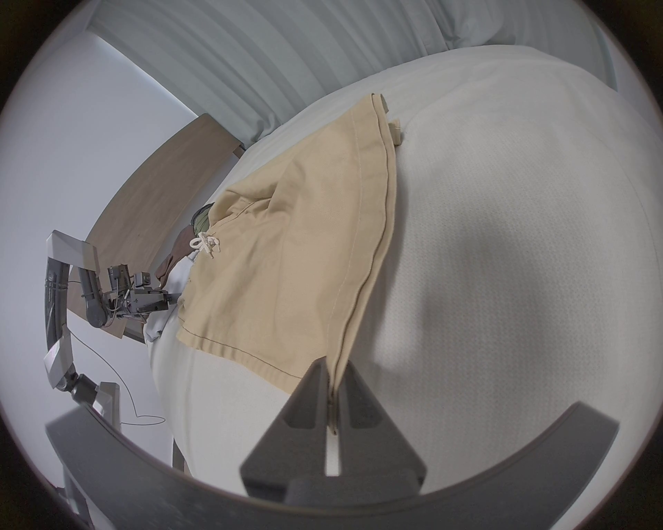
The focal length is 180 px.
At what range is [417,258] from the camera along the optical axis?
101mm

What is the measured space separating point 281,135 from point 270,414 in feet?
2.91

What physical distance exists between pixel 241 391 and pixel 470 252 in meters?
0.20

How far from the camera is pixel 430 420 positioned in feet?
0.20

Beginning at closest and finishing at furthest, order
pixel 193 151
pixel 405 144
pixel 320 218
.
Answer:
pixel 320 218, pixel 405 144, pixel 193 151

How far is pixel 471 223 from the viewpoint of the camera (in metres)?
0.09

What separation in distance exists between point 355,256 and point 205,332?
189 millimetres

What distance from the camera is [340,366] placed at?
77mm

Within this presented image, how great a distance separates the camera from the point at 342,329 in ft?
0.29

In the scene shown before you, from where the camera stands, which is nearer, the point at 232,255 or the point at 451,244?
the point at 451,244

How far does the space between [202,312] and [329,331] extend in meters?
0.18

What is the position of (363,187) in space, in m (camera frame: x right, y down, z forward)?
(0.020, -0.049, 0.105)

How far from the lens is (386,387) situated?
0.08 m

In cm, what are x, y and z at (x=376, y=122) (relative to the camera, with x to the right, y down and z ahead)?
(3.0, -9.4, 9.6)

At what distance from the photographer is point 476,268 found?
0.08 metres

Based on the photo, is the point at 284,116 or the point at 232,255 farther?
the point at 284,116

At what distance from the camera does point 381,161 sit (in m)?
0.10

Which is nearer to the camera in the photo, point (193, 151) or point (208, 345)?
point (208, 345)

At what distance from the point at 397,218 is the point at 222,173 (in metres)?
1.38

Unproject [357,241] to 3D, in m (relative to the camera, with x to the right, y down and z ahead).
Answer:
(0.015, -0.014, 0.102)

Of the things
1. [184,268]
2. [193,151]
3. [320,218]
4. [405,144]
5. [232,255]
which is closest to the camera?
[320,218]

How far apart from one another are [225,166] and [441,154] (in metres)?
1.42

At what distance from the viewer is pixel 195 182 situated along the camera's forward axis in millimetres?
909
